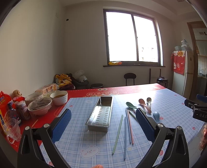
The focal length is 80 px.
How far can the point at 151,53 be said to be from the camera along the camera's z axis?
62.46 inches

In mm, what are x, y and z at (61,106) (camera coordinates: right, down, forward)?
(-292, 148, 499)

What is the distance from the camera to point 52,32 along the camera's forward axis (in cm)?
86.6

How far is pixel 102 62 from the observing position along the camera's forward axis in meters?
1.464

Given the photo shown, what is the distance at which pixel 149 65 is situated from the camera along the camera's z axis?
1.529 meters

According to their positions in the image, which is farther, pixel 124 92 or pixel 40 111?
pixel 124 92

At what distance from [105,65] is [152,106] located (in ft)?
3.973

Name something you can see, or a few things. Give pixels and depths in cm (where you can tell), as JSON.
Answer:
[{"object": "steel utensil tray", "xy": [100, 113], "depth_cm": 42.1}, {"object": "bottle", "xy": [13, 113]}, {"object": "glass mug", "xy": [11, 129]}]

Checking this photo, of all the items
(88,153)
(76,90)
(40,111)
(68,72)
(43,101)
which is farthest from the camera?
(68,72)

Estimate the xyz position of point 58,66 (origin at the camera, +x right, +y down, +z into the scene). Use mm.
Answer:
(-754, -343, 1193)

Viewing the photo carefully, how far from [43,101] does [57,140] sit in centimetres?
49.0

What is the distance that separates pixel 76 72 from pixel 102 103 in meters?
0.947

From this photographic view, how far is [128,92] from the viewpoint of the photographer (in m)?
0.677

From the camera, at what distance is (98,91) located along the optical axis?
2.509 ft

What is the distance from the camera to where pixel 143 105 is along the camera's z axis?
1.425 ft

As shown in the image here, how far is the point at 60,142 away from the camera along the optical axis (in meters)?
0.222

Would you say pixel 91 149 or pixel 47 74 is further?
pixel 47 74

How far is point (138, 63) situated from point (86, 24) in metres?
1.388
